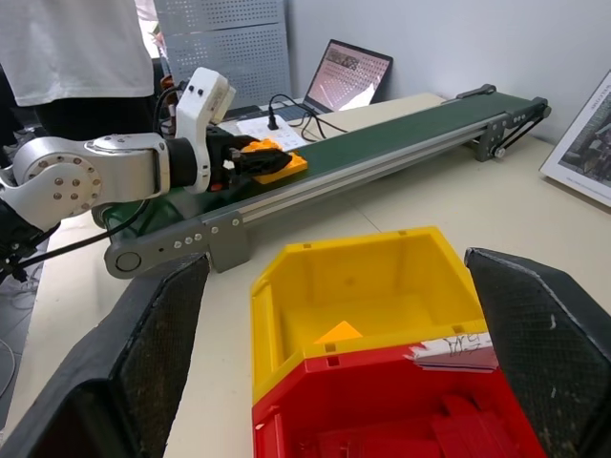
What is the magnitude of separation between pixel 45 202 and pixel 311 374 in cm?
24.6

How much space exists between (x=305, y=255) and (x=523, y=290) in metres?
0.260

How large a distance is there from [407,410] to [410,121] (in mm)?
442

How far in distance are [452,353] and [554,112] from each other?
600 mm

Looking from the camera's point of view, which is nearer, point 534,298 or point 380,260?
point 534,298

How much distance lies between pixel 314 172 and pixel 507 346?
383 mm

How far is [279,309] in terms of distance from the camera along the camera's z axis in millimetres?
359

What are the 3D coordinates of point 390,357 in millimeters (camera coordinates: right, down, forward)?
(54, 77, 226)

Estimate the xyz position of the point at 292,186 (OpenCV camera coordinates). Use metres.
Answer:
(-0.010, -0.048, 0.426)

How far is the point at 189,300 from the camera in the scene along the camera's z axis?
0.086 metres

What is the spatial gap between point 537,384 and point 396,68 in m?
1.074

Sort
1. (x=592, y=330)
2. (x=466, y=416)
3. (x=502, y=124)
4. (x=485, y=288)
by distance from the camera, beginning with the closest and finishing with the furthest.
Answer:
(x=592, y=330) < (x=485, y=288) < (x=466, y=416) < (x=502, y=124)

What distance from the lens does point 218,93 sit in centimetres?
34.1

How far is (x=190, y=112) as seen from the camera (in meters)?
0.347

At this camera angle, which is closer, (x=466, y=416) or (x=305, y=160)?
(x=466, y=416)

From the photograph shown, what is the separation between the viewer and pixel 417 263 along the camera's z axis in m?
0.349

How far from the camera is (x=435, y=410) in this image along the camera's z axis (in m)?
0.262

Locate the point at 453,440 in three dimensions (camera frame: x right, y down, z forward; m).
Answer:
(0.093, 0.130, 0.228)

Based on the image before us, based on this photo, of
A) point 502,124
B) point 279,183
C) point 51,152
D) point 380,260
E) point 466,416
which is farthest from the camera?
point 502,124

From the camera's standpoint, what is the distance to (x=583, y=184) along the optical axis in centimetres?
51.0

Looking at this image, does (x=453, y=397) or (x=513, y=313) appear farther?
(x=453, y=397)

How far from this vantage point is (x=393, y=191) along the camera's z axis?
546 mm

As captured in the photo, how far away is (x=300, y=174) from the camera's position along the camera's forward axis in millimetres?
450
